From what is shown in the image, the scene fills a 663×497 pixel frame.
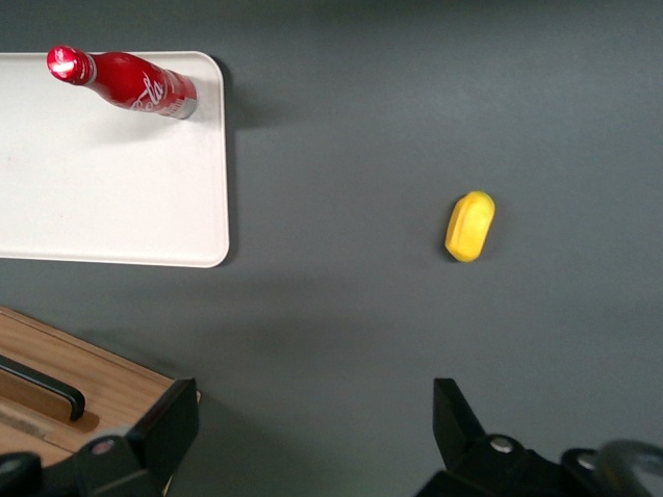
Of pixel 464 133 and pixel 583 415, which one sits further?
pixel 583 415

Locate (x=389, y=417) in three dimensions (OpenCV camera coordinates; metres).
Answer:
(0.081, 0.236, 0.555)

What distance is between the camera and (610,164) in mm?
456

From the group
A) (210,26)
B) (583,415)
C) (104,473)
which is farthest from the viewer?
(583,415)

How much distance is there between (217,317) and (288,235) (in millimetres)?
156

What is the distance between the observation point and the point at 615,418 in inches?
20.49

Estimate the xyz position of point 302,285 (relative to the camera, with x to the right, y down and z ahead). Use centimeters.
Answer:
(-3.8, 4.9, 52.8)

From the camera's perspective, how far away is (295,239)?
0.517m

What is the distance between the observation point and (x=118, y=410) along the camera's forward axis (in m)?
0.492

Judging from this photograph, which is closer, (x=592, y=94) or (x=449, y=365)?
(x=592, y=94)

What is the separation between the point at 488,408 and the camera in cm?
53.6

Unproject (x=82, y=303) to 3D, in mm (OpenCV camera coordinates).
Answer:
(-354, 78, 570)

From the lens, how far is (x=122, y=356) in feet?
1.908

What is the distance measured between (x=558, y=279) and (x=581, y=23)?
290 millimetres

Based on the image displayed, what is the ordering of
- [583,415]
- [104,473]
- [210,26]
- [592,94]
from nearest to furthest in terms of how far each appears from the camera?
[104,473], [592,94], [210,26], [583,415]

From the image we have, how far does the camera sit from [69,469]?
96 mm

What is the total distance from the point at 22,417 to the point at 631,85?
29.97 inches

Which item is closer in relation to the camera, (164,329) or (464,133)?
(464,133)

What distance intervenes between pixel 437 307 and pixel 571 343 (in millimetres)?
177

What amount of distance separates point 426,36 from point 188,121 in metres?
0.300

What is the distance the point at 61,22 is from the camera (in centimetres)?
49.2

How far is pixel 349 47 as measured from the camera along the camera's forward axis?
461 mm

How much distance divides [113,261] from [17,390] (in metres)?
0.182
